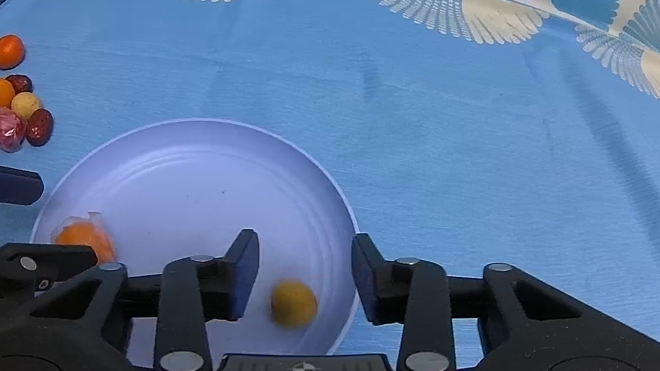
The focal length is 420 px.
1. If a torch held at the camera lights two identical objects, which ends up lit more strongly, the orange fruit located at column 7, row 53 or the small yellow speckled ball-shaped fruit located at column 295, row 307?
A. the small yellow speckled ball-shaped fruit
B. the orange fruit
A
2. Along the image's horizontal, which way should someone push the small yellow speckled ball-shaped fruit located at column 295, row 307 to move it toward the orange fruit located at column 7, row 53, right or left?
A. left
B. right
A
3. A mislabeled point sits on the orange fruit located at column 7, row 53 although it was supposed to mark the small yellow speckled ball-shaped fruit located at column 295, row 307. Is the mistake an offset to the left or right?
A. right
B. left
B
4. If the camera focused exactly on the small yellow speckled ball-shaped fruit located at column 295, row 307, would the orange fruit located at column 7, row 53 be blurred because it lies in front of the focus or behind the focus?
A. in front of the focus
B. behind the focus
B
